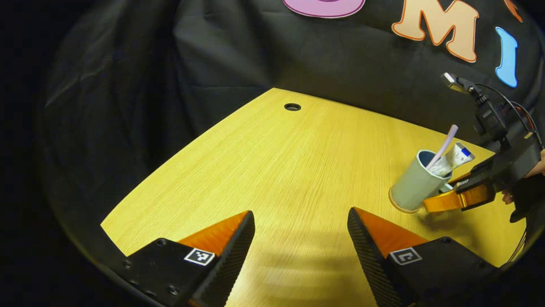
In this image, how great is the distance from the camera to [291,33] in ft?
1.56

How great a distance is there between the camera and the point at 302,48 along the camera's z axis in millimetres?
508

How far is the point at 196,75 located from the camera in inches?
24.77

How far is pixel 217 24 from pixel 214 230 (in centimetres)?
70.2

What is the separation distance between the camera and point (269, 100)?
1.968 feet

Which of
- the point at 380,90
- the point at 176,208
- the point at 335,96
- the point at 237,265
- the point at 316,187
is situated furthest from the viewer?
the point at 335,96

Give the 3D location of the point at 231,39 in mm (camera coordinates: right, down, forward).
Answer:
(-167, -453, 522)

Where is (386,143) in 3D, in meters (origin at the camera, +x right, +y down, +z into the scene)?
(0.313, -0.028, 0.428)

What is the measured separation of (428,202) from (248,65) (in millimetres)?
693

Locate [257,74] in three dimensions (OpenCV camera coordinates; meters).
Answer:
(-0.066, -0.328, 0.616)

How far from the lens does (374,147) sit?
41.5 cm

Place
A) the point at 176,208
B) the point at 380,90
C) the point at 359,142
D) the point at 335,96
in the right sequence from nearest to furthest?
the point at 176,208 → the point at 359,142 → the point at 380,90 → the point at 335,96

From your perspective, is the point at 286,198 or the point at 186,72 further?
the point at 186,72

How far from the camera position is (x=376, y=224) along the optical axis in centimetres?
10.5

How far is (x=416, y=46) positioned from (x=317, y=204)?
59.6 cm

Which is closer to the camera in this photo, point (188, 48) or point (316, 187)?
point (316, 187)

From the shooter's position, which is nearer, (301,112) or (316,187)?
(316,187)

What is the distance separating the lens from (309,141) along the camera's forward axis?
0.43m

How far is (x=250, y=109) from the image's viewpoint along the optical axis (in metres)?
0.54

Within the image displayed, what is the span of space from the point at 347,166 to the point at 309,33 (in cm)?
48.4

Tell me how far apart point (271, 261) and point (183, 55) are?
785 mm

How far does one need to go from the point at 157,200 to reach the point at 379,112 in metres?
0.71

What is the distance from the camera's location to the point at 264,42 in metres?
0.53
